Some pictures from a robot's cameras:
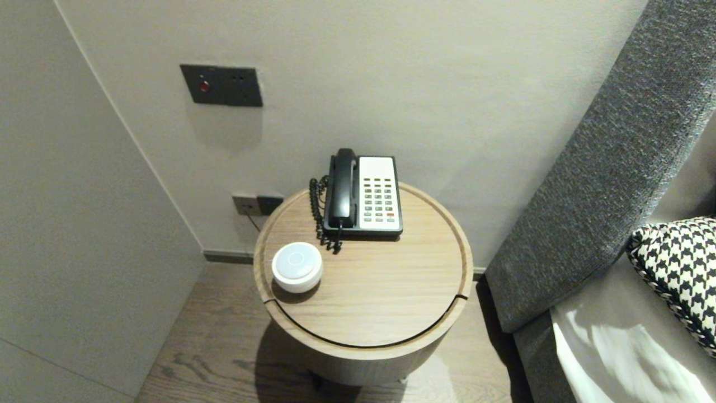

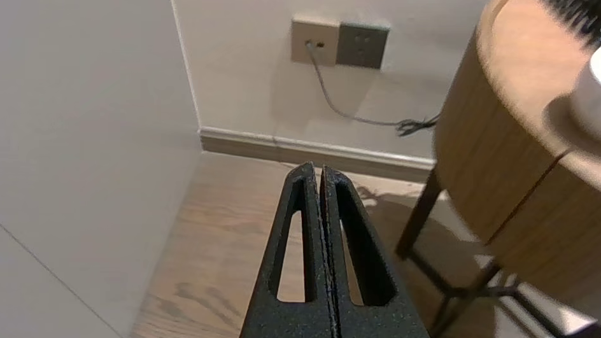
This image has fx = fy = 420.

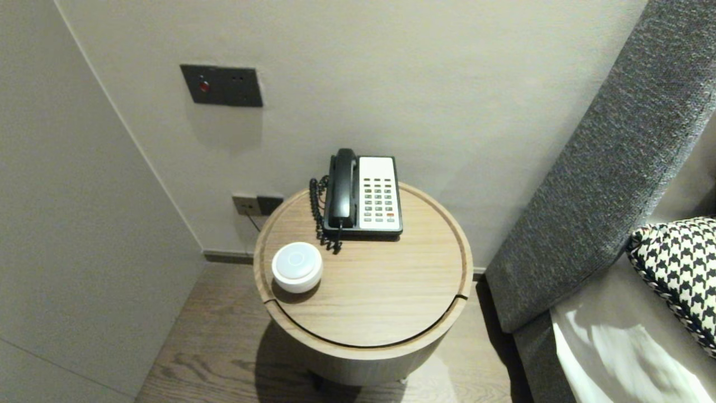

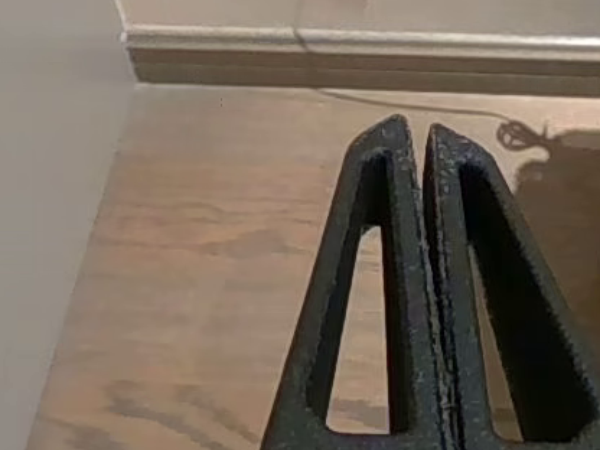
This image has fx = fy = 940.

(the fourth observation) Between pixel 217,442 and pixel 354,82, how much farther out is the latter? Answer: 20.5 cm
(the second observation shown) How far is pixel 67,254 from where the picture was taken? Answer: 55.3 cm
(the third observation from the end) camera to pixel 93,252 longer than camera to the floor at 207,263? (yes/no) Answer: no
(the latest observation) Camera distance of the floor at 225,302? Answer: 88.0 cm
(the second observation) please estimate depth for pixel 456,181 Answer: 45.4 cm
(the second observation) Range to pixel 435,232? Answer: 93.1 cm
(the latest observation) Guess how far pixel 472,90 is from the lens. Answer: 98.9 cm
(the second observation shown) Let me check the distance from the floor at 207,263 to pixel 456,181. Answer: 57.8 cm
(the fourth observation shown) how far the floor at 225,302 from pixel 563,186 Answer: 34.3 cm
